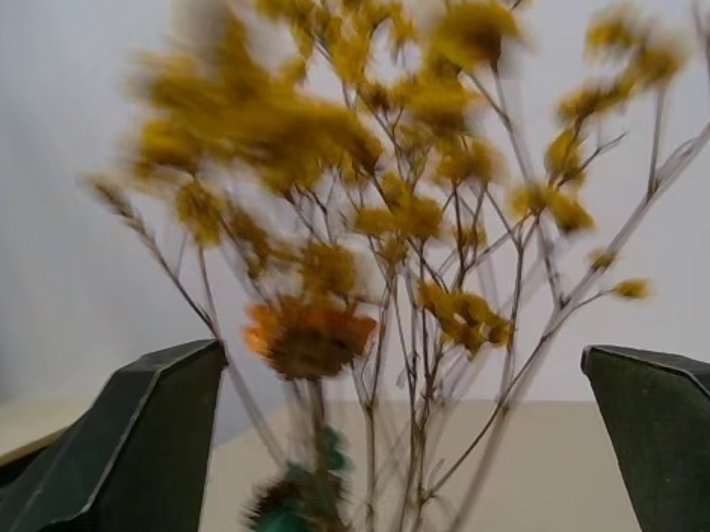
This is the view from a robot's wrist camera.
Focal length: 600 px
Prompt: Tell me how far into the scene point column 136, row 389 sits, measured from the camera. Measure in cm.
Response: approx. 7.3cm

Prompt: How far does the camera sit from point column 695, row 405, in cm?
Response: approx. 7.4cm

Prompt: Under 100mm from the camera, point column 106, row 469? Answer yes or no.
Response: yes

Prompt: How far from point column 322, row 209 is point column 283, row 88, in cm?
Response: approx. 9.1cm

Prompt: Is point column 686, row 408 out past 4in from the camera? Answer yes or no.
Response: no

